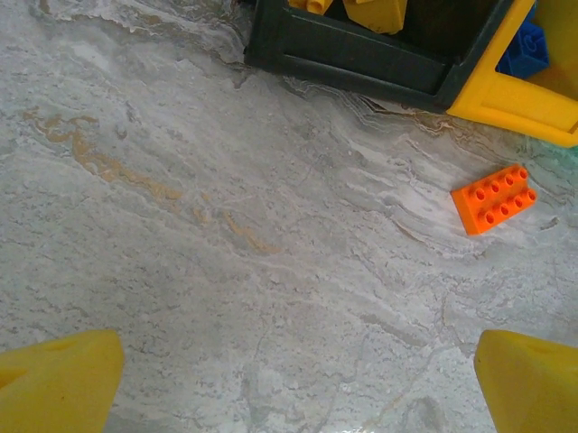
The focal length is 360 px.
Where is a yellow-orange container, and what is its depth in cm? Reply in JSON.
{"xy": [536, 107], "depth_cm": 21.9}
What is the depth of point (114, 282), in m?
0.149
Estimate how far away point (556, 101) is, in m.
0.221
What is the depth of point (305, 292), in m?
0.181
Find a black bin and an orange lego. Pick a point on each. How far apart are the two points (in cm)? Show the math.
Black bin: at (420, 67), depth ~ 18.5 cm
Orange lego: at (500, 196), depth ~ 23.6 cm
Gap in the image plane ~ 9.7 cm
Depth gap = 23.6 - 18.5 = 5.1 cm
Straight-line distance = sqrt(gap in the image plane**2 + depth gap**2) = sqrt(9.7**2 + 5.1**2) = 11.0 cm
